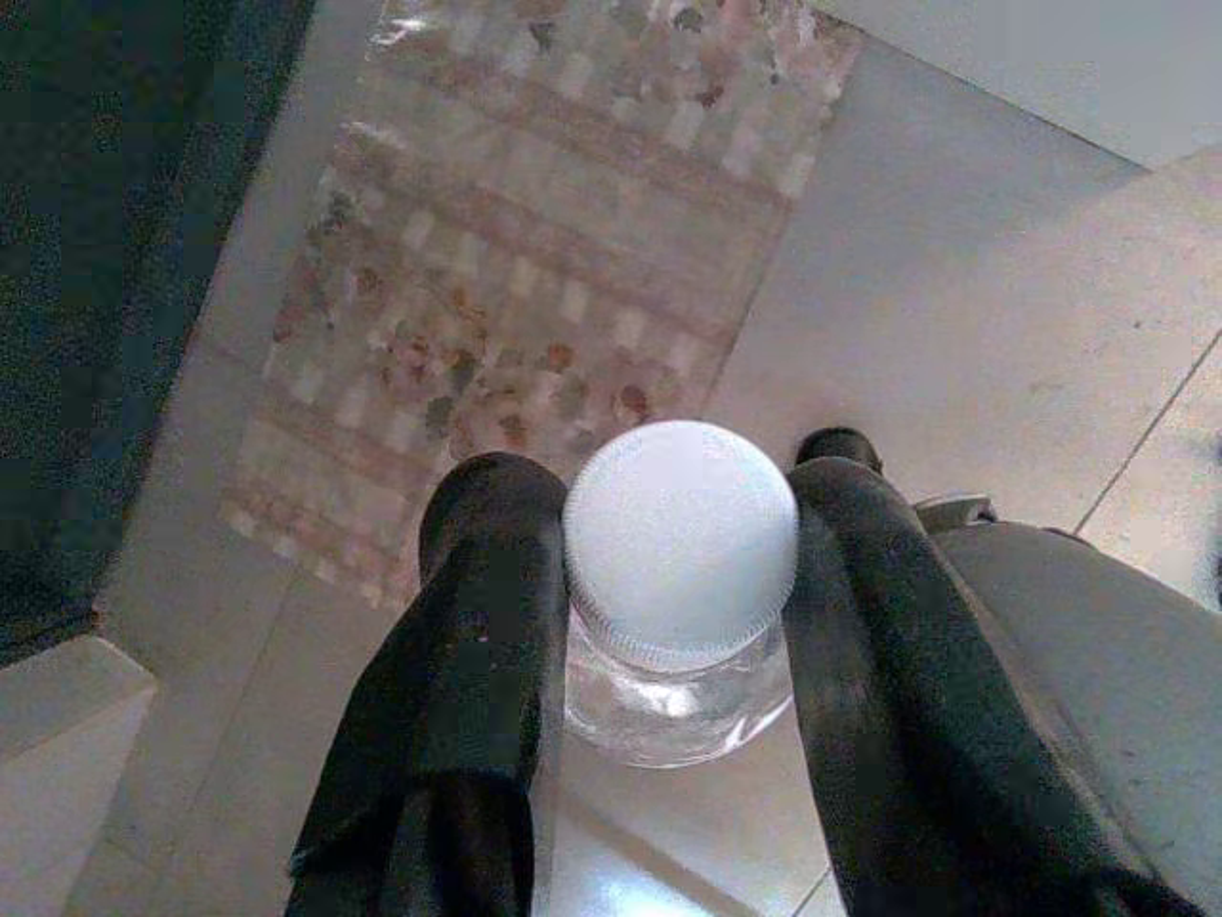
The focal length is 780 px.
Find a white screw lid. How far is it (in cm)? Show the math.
Position in the image: (680, 514)
Opposite edges: (680, 421), (680, 669)
Span in pixels = 669 - 421 = 248 px
True span: about 2.9 cm
Distance = focal length * true span / span in pixels = 780 * 2.9 / 248 = 9.1 cm
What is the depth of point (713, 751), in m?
0.12
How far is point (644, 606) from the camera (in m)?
0.09
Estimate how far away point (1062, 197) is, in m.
0.60
